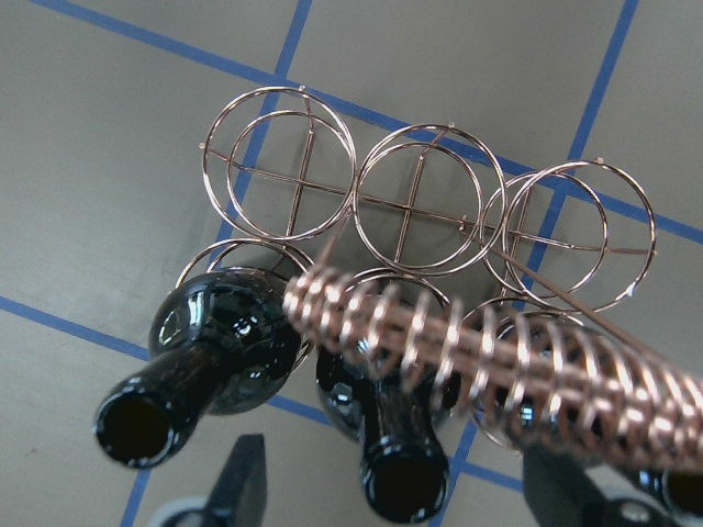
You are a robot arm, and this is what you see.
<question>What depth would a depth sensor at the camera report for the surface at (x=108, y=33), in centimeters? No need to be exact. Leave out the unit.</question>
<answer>39</answer>
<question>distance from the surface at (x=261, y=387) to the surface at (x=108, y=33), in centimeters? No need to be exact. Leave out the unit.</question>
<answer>32</answer>
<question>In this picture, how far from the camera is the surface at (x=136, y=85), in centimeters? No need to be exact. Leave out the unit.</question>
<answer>40</answer>
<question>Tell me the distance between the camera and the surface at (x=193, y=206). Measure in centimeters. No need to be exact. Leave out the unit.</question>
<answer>40</answer>
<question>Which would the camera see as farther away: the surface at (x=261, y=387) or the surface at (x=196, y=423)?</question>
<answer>surface at (x=261, y=387)</answer>
